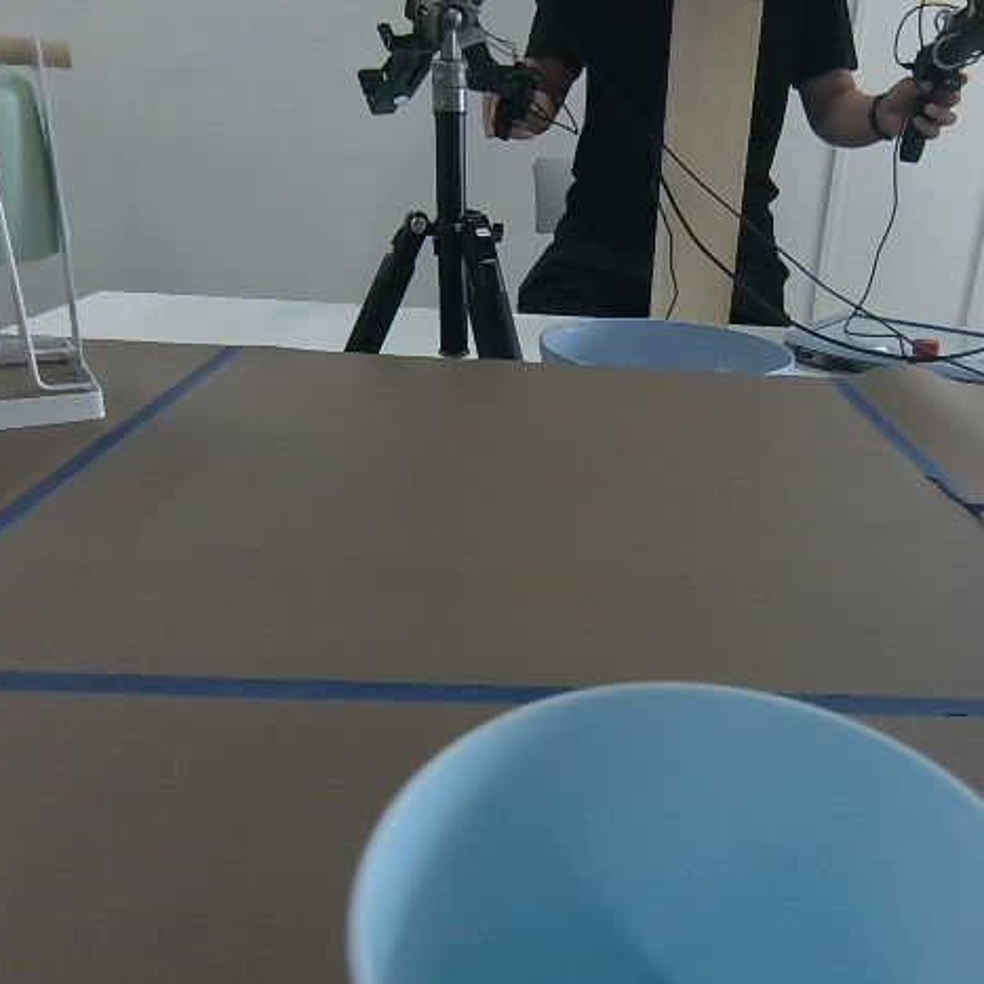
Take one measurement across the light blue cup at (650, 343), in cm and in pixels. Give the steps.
Physical size ~ 19.6 cm
Edge pixels: (540, 338), (788, 351)
Size in pixels = sqrt((788 - 540)**2 + (351 - 338)**2) = 248 px
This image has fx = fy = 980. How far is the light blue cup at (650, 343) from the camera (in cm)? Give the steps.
Distance = focal length * physical size / size in pixels = 980 * 19.6 / 248 = 77.5 cm
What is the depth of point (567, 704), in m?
0.173
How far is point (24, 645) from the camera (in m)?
0.299
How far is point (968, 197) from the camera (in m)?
2.457
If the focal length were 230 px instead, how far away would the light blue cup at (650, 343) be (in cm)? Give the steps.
Distance = focal length * physical size / size in pixels = 230 * 19.6 / 248 = 18.2 cm
